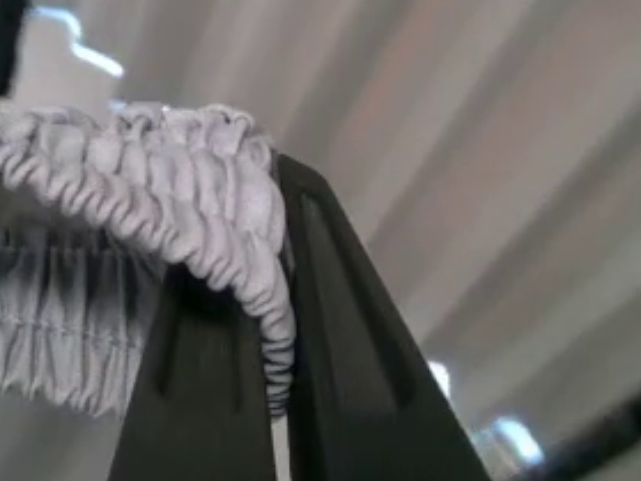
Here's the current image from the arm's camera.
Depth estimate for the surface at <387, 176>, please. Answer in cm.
Around 139 cm
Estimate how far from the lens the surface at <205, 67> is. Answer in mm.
Around 1556 mm
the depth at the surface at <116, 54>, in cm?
Around 168 cm
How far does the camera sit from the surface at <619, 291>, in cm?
Around 120 cm
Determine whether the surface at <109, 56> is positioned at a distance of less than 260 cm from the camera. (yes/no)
Yes
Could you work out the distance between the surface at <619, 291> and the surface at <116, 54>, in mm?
Around 1154 mm
